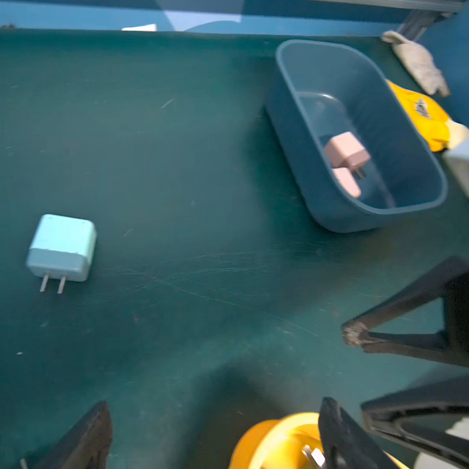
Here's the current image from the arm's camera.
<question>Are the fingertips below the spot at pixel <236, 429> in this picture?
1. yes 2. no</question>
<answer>2</answer>
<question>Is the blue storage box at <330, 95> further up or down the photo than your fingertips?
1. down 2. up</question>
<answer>2</answer>
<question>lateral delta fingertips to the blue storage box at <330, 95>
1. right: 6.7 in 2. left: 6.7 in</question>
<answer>1</answer>
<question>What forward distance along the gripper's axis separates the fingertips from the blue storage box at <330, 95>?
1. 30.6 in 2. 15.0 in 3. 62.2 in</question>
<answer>2</answer>
